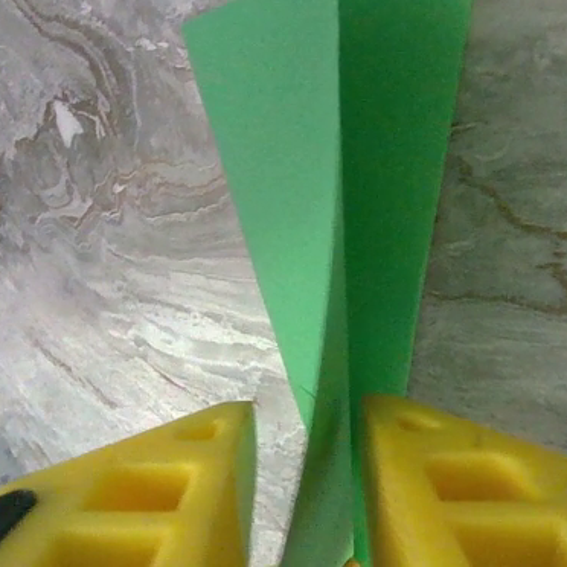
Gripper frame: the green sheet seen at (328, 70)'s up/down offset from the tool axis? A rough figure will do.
Up 44 mm.
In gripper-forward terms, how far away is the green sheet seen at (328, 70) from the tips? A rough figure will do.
Approximately 54 mm.
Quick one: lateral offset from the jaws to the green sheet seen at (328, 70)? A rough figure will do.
Right 5 mm.
